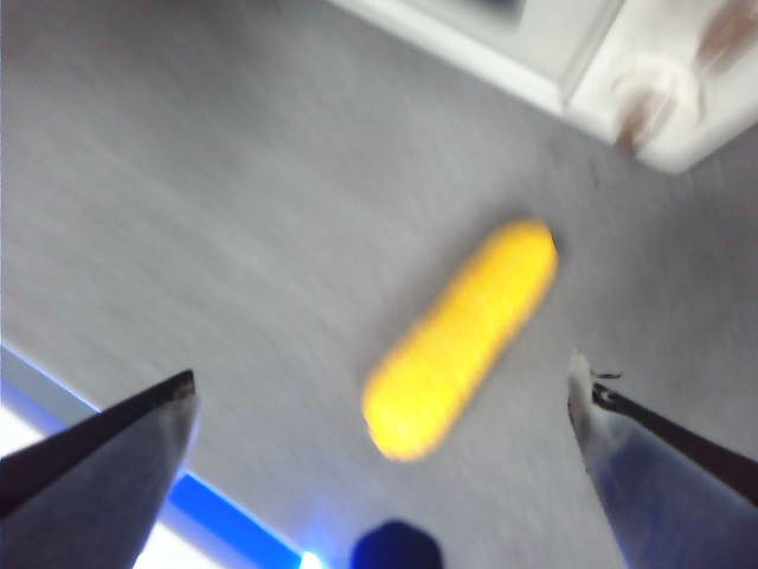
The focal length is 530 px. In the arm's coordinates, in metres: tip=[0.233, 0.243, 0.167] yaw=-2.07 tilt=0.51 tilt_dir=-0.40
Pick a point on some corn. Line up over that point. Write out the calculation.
Corn: at (463, 337)
Going straight down, the gripper lands at: (399, 372)
Error right in the picture ≈ 0.030 m
Error up in the picture ≈ 0.016 m
Picture right, in the arm's axes = (cos(yaw), sin(yaw)) = (cos(-2.07), sin(-2.07)) = (-0.479, -0.878)
Picture up, in the arm's axes = (-sin(yaw), cos(yaw)) = (0.878, -0.479)
Move = error right × picture right + error up × picture up = 0.030 × (-0.479, -0.878) + 0.016 × (0.878, -0.479) = (0.000, -0.034) m
Target = tip + move = (0.233, 0.243) + (0.000, -0.034) = (0.233, 0.209) m
Distance to move = √(0.000² + (-0.034)²) = 0.034 m
Already lined up (within 0.02 m)? 0.034 ≥ 0.02, so no
